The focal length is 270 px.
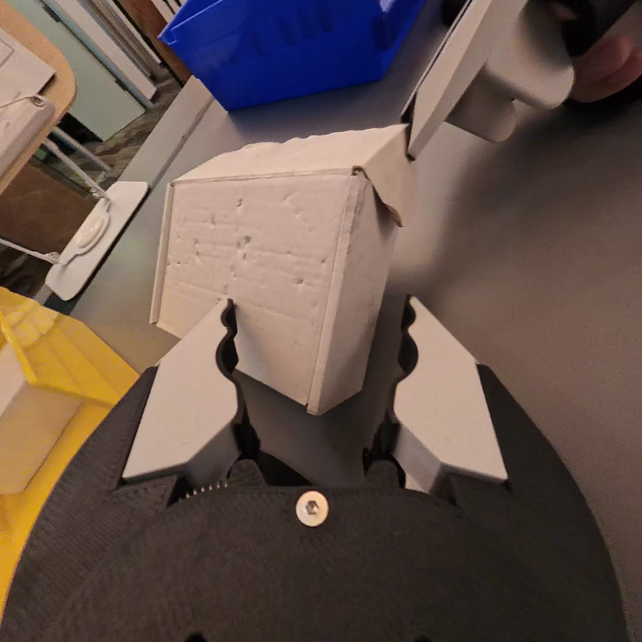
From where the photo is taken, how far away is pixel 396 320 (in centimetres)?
17.2

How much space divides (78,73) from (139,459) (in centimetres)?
481.5

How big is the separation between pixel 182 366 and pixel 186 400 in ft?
0.052

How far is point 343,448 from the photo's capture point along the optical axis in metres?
0.157

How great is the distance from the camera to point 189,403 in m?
0.076

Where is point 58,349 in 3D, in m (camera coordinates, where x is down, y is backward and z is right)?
(0.022, -0.204, -0.198)

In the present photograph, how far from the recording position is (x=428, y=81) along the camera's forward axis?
0.392 ft

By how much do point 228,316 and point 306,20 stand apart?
0.995 feet

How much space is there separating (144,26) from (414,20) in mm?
3040

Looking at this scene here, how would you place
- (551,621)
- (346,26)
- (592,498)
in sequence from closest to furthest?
1. (551,621)
2. (592,498)
3. (346,26)

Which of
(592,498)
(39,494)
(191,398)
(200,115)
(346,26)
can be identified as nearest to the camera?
(191,398)

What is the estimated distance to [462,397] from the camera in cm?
7.7

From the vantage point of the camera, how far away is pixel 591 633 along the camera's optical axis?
4.0cm

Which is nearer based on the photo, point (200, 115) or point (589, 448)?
point (589, 448)

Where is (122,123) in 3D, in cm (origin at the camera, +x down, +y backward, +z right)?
(-253.6, -348.3, -255.3)

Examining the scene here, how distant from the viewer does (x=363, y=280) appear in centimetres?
12.4

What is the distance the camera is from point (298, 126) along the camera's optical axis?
310mm

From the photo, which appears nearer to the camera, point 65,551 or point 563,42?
point 65,551

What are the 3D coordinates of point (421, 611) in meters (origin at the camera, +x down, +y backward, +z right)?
(0.042, -0.039, 0.015)

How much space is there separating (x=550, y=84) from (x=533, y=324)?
0.108 meters

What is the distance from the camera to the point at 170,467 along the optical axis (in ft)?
0.200

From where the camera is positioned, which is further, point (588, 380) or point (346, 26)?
point (346, 26)

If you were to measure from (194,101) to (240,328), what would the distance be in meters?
0.577
